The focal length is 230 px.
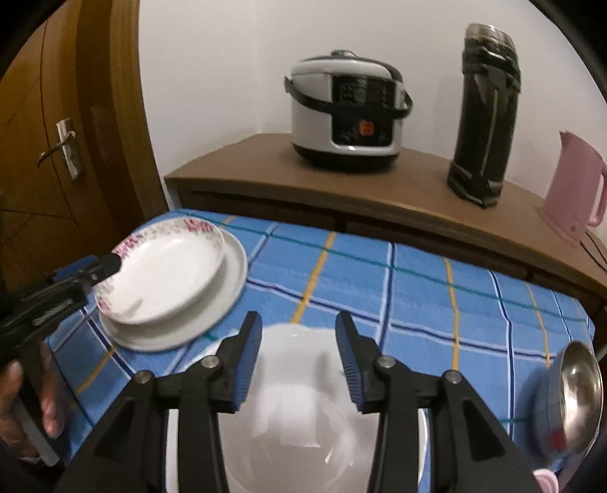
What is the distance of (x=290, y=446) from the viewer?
123 millimetres

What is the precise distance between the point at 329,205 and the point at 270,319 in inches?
7.34

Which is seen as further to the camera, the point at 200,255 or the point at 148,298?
the point at 200,255

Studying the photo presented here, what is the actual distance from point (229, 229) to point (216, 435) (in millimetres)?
299

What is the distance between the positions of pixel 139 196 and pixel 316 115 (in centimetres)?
35.5

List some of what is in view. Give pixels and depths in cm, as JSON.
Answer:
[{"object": "white bowl", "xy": [296, 428], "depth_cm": 13.3}, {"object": "white plate", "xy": [233, 276], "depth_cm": 25.2}, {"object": "floral plate", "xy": [166, 273], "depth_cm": 25.6}, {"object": "bench", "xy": [417, 288], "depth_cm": 22.8}]

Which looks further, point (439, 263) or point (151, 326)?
point (439, 263)

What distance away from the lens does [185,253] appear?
0.282 m

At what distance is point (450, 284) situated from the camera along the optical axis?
0.229 meters

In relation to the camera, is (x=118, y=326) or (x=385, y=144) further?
(x=385, y=144)

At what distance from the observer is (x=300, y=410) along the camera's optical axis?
143mm

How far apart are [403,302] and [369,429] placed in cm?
13.1

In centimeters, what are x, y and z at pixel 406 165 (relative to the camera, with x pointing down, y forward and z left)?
(-19.7, 41.7, -23.0)

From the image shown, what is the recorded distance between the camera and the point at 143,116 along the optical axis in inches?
11.83

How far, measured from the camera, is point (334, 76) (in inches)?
10.02

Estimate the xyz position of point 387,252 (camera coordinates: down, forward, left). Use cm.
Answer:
(-0.9, 27.3, -11.3)

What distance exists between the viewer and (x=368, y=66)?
237mm

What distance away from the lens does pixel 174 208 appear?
46.3 centimetres
